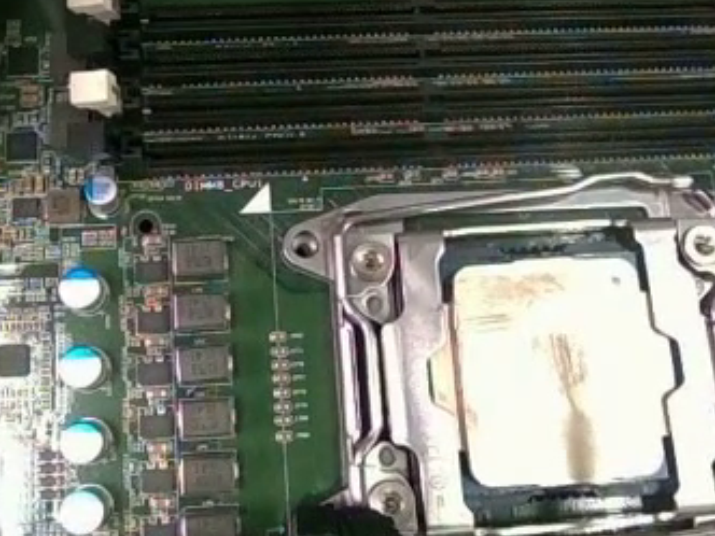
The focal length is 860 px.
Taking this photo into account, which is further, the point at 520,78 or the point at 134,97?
the point at 520,78

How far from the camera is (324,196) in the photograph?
0.18 meters

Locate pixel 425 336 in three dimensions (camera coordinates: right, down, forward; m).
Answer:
(0.013, 0.013, 0.170)

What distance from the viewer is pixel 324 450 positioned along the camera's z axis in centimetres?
17.0

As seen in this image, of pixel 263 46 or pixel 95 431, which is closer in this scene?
pixel 95 431

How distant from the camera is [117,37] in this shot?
0.16 meters

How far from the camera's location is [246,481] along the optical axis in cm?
16.7

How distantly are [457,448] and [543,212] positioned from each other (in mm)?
52

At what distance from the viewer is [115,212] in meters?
0.17

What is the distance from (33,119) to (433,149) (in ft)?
0.28

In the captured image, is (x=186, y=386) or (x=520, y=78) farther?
(x=520, y=78)

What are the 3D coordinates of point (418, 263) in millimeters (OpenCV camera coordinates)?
(12, -1, 172)

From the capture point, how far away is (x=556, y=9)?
7.49 inches

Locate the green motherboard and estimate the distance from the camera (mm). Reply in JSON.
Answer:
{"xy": [311, 339], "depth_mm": 173}

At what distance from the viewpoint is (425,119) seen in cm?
18.3

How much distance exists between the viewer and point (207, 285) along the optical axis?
0.560 ft

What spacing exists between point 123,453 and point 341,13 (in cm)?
10.2

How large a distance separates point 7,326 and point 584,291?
0.12 m
